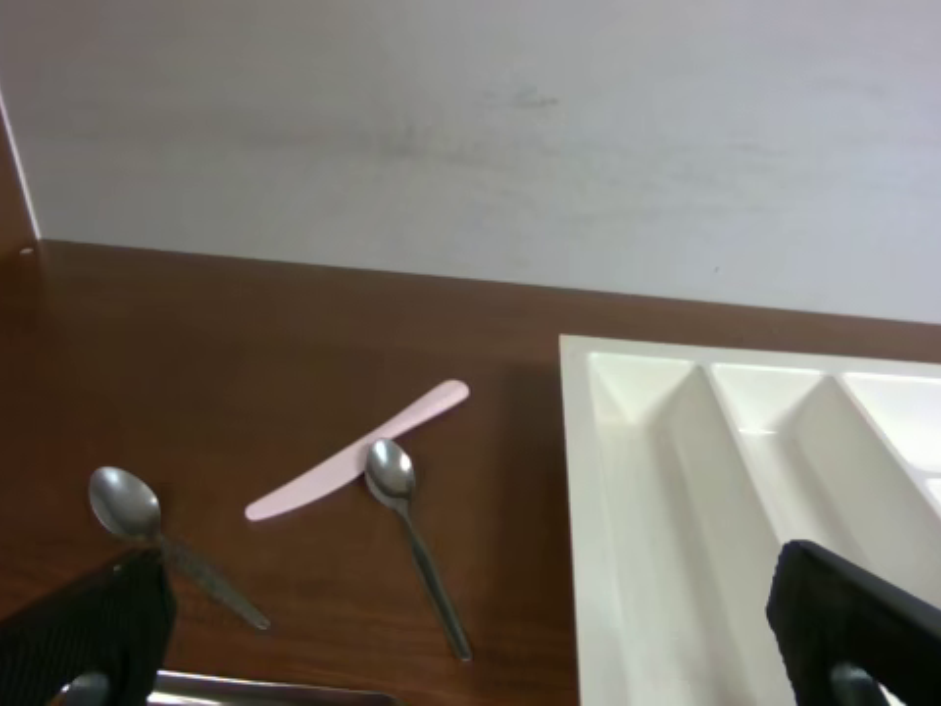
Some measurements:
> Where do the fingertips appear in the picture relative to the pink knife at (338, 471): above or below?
below
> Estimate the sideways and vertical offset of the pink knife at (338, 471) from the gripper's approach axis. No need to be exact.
8 cm to the left, 15 cm down
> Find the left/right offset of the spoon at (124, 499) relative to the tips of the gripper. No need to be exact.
18 cm to the left
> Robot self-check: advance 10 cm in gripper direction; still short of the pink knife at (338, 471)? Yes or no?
yes
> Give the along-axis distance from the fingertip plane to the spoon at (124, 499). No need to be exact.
18 cm
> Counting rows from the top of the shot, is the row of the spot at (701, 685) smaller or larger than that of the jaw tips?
larger
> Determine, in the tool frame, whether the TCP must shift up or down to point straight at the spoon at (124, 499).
down
